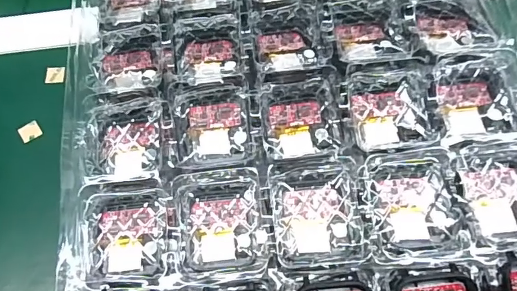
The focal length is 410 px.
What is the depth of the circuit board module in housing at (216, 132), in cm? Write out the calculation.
Opposite edges: (173, 127), (250, 127)
Actual size ~ 4.4 cm
Size in the image = 250 - 173 = 77 px
Depth = focal length * actual size / size in the image = 410 * 4.4 / 77 = 23.4 cm
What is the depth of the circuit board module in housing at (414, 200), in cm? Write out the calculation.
Opposite edges: (372, 209), (461, 210)
Actual size ~ 4.6 cm
Size in the image = sqrt((461 - 372)**2 + (210 - 209)**2) = 89 px
Depth = focal length * actual size / size in the image = 410 * 4.6 / 89 = 21.2 cm
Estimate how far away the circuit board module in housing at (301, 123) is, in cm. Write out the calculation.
Opposite edges: (263, 123), (340, 123)
Actual size ~ 4.4 cm
Size in the image = 340 - 263 = 77 px
Depth = focal length * actual size / size in the image = 410 * 4.4 / 77 = 23.4 cm
